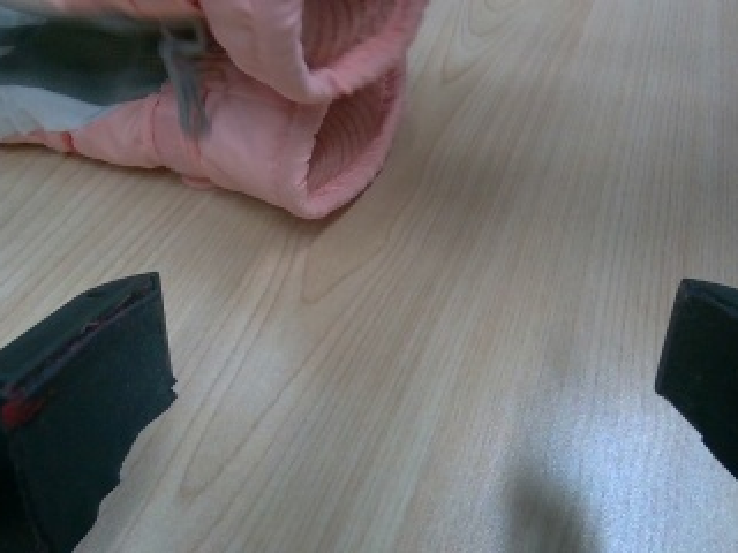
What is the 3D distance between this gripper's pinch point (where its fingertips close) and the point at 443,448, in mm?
35

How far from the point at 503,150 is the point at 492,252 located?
2.07 inches

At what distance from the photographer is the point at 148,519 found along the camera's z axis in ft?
0.362

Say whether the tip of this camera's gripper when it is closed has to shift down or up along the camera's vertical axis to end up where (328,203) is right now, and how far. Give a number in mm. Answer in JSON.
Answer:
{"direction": "up", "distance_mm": 31}

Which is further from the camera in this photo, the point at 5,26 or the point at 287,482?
the point at 5,26

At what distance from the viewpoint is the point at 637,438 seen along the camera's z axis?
121 mm

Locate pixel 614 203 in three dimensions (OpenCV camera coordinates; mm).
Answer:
(84, -25, 171)

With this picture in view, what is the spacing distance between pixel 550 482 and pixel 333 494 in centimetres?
5.0

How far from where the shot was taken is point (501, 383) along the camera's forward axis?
0.427ft

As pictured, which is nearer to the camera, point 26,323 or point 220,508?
point 220,508

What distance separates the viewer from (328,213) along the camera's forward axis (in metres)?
0.162

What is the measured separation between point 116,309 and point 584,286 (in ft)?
0.416

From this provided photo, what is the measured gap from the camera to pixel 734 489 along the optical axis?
0.371ft

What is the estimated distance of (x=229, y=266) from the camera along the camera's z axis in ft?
0.513

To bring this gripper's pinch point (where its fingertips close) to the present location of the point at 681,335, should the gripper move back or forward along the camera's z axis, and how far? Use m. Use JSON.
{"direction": "back", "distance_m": 0.030}

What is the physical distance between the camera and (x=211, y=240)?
16.3cm

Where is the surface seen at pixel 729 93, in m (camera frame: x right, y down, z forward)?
(0.154, -0.078, 0.212)

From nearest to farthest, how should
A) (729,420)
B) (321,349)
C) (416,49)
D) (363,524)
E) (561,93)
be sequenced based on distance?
(729,420) → (363,524) → (321,349) → (561,93) → (416,49)

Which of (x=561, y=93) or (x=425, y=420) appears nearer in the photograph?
(x=425, y=420)

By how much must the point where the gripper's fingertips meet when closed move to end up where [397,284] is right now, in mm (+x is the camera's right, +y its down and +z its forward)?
(0, -5, 37)

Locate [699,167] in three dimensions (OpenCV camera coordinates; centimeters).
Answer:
(12.1, -4.0, 18.3)

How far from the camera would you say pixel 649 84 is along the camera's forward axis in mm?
217

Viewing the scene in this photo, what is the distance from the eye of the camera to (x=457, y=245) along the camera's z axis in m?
0.161

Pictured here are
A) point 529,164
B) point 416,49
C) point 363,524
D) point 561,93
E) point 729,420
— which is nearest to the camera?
point 729,420

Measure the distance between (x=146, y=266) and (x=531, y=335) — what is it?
118 millimetres

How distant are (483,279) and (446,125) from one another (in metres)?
0.079

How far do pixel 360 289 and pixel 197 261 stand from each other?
53mm
